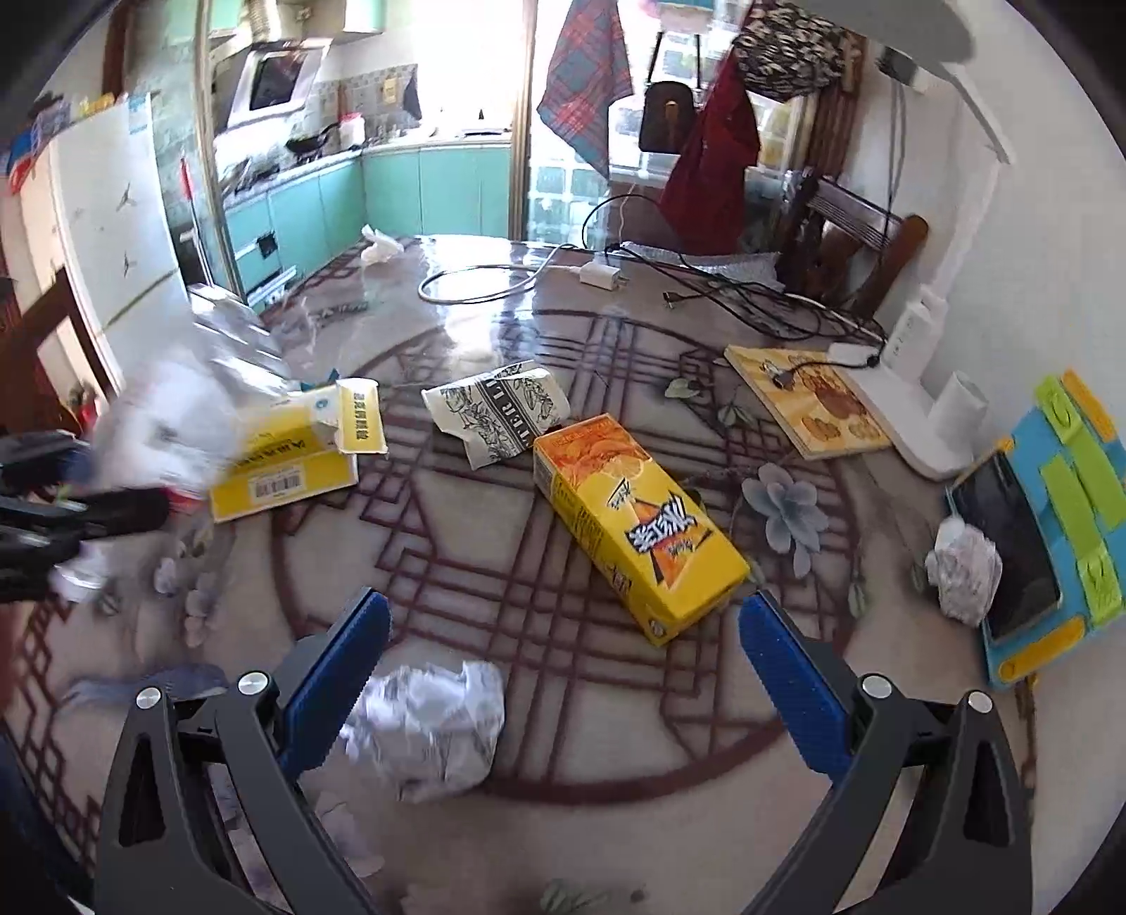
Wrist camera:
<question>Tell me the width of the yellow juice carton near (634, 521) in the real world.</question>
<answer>6.4 cm</answer>
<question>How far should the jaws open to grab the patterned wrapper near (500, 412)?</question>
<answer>8.1 cm</answer>
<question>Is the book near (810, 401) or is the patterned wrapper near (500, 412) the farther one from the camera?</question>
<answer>The book</answer>
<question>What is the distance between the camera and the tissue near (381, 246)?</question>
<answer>51.0 cm</answer>
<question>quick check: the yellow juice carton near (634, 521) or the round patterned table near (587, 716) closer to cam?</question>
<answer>The round patterned table</answer>
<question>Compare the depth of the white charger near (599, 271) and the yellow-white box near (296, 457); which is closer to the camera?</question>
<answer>The yellow-white box</answer>
